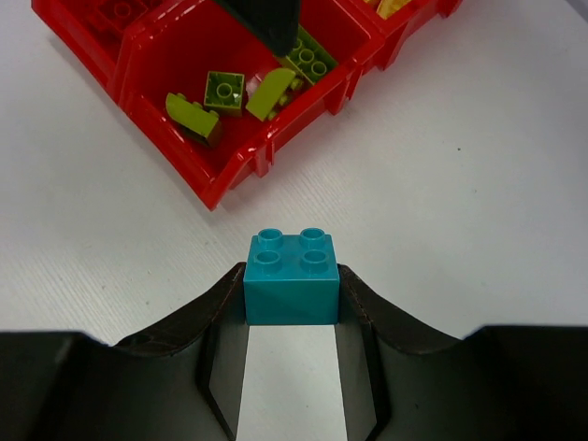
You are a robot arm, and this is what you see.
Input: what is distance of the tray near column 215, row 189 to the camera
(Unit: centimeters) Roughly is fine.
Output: The z-distance from the camera to the tray near column 215, row 189 is 27 cm.
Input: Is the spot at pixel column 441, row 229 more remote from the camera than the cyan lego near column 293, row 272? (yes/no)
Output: Yes.
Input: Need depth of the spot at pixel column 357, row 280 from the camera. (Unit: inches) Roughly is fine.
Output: The depth of the spot at pixel column 357, row 280 is 5 in.
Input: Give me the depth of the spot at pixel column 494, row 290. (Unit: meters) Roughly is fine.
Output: Looking through the camera, the spot at pixel column 494, row 290 is about 0.32 m away.
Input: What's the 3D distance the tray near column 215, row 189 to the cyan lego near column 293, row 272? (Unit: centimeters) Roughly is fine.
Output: The Euclidean distance from the tray near column 215, row 189 to the cyan lego near column 293, row 272 measures 17 cm.
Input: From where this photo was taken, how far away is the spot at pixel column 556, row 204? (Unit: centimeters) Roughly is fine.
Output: Relative to the camera, the spot at pixel column 556, row 204 sits at a depth of 33 cm.
